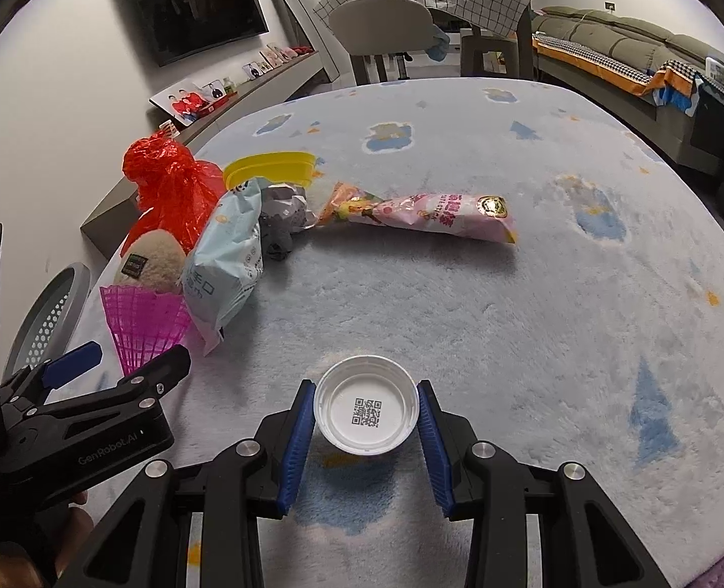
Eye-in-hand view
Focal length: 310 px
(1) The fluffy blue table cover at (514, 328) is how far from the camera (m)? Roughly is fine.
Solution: I'd estimate 0.14 m.
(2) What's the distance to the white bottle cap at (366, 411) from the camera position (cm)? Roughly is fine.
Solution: Roughly 12 cm from the viewpoint.
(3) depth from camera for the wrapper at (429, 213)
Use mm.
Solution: About 172 mm.
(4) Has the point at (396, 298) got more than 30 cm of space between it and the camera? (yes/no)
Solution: No.
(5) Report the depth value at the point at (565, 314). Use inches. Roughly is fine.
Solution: It's about 5 in away.
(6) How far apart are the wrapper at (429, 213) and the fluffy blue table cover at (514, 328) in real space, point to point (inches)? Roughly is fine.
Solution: It comes to 3 in.
